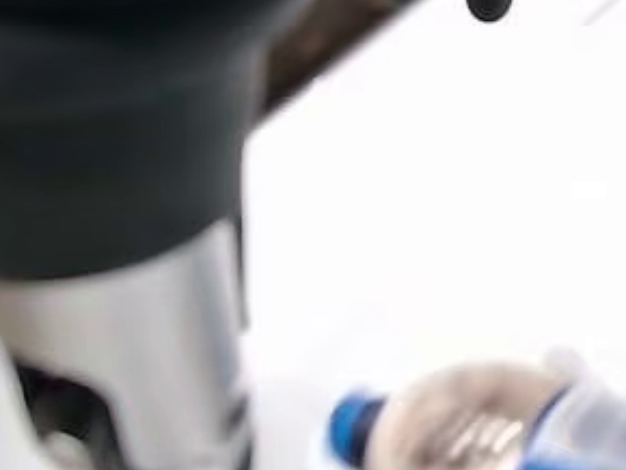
Kindly provide the distance between the point at (39, 397) and the point at (173, 464).
(1) 22 mm (2) 37 mm
=> 1
Tell me if the point at (173, 464) is beyond 50 mm from the camera.
(1) No (2) Yes
=> 2
dist the point at (197, 432) to the point at (55, 111)?
(1) 27 mm (2) 130 mm (3) 59 mm
=> 3
